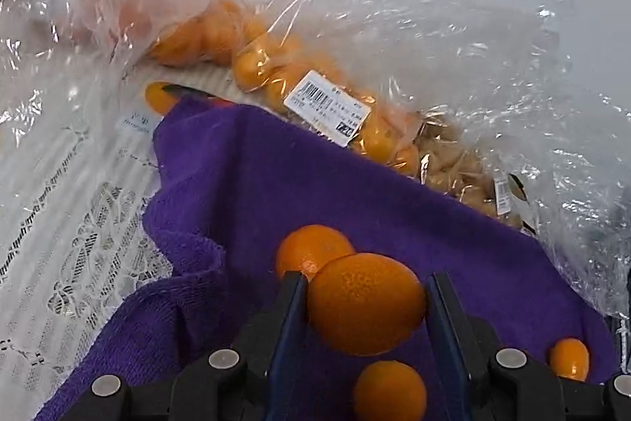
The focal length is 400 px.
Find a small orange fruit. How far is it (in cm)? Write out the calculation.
Position in the image: (308, 247)
Opposite edges: (275, 271), (340, 232)
Apparent span = sqrt((340 - 275)^2 + (271 - 232)^2) = 76 px
Actual span: about 3.6 cm
Depth = focal length * actual span / apparent span = 400 * 3.6 / 76 = 18.9 cm
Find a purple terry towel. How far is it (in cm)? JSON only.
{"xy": [243, 177], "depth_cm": 20.6}
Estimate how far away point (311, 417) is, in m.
0.148
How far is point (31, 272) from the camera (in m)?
0.118
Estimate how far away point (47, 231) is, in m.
0.134
